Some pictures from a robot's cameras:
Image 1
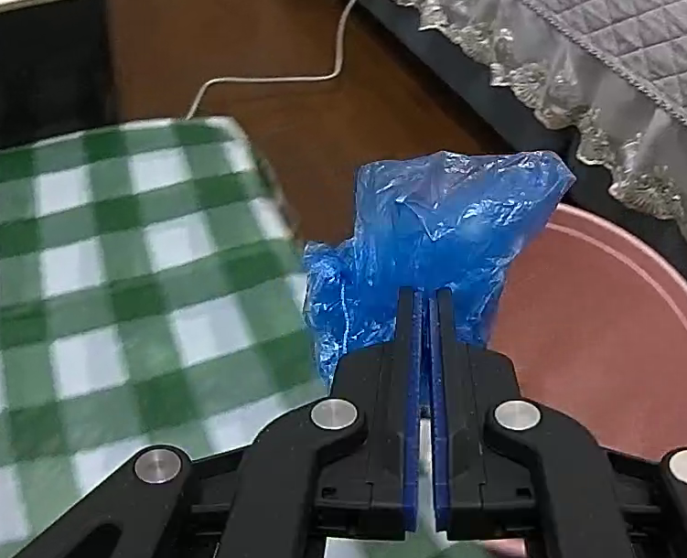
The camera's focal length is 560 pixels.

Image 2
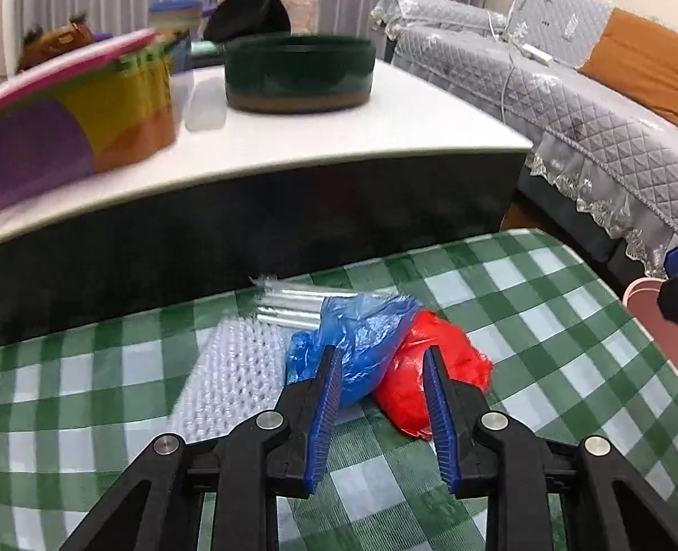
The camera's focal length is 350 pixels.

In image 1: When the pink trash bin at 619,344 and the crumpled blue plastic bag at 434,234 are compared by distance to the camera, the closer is the crumpled blue plastic bag.
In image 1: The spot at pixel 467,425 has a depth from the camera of three inches.
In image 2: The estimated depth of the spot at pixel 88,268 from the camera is eight inches.
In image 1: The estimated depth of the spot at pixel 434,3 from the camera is thirty-one inches.
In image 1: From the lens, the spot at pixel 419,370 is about four inches away.
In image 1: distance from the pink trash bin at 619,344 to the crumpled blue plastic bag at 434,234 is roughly thirteen inches
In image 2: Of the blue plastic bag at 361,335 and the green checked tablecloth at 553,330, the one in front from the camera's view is the blue plastic bag.
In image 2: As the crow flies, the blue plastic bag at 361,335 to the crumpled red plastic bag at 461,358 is three inches.
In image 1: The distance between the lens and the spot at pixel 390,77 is thirty-eight inches.
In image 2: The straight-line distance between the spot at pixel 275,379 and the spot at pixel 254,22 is twenty-two inches.
